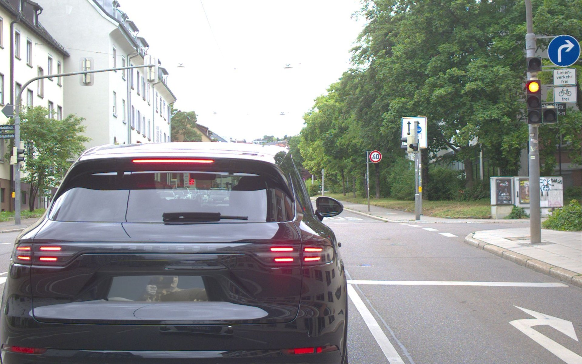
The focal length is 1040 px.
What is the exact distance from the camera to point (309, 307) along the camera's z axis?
17.7 feet

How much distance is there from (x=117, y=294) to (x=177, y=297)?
442 millimetres

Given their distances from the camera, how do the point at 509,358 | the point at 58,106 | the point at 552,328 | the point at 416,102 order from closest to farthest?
1. the point at 509,358
2. the point at 552,328
3. the point at 416,102
4. the point at 58,106

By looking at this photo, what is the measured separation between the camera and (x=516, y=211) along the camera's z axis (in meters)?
36.5

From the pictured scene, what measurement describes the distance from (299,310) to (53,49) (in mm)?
59732

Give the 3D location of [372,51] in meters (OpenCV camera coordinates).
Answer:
(4.27, -6.44, 52.92)

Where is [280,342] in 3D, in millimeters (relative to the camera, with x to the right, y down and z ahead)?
(-45, 820, 5242)

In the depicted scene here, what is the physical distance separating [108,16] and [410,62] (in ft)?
98.4

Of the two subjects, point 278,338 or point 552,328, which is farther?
point 552,328

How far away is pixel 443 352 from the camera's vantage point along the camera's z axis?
870 centimetres

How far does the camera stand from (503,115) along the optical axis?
131ft

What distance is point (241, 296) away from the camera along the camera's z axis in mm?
5293

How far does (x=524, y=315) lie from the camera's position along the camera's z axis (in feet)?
36.5

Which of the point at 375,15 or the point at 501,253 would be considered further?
the point at 375,15

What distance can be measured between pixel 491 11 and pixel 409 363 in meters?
37.3

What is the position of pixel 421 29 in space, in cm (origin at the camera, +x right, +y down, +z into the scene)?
(563, -624, 4405)

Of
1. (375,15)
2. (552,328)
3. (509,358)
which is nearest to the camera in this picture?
(509,358)

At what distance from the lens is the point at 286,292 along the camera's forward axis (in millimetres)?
5380

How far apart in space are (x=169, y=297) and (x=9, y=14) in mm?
49720

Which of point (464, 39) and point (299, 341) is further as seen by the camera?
point (464, 39)

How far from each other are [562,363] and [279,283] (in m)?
3.73

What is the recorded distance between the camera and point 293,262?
537 centimetres

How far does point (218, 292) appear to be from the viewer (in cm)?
530
